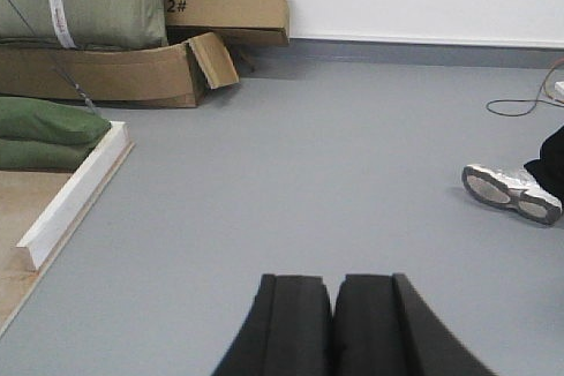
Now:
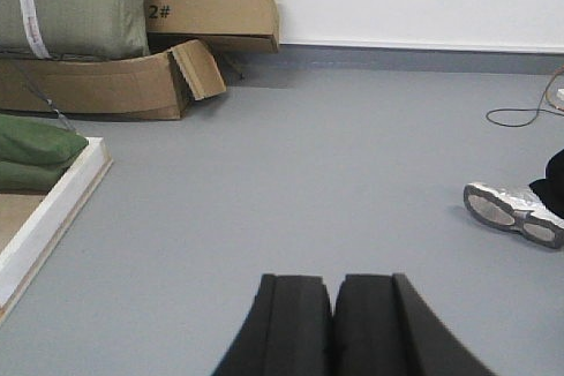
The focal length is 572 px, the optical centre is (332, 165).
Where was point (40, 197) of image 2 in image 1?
[68, 175]
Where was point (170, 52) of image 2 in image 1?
[187, 43]
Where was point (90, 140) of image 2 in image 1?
[113, 123]
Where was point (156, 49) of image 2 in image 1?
[174, 40]
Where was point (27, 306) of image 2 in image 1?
[59, 269]
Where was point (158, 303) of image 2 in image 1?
[180, 268]
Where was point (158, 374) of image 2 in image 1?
[181, 328]
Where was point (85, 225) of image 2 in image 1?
[110, 200]
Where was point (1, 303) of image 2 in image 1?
[36, 266]
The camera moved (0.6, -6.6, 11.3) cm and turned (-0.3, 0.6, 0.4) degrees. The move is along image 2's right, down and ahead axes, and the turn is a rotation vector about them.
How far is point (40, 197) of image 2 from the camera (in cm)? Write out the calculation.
Match in image 1: (68, 175)
Lens distortion: small
Without the rotation = (68, 175) rotated by (0.3, -0.6, -0.4) degrees = (61, 174)
Shift in y = 174 - 197 = -23 px
Pixels from centre = 174 - 165 = 9 px
Depth = (focal length * move down - pixels from centre * move ahead) / shift = (572 * (-6.6) - 9 * 11.3) / (-23) = (-3775.2 - 101.7) / (-23) = -3876.9 / (-23) = 168.6 cm
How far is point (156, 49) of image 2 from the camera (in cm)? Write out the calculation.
Match in image 1: (174, 40)
Lens distortion: small
Without the rotation = (174, 40) rotated by (0.3, -0.6, -0.4) degrees = (166, 38)
Shift in y = 38 - 49 = -11 px
Pixels from centre = 38 - 165 = -127 px
Depth = (focal length * move down - pixels from centre * move ahead) / shift = (572 * (-6.6) - (-127) * 11.3) / (-11) = (-3775.2 - (-1435.1)) / (-11) = -2340.1 / (-11) = 212.7 cm
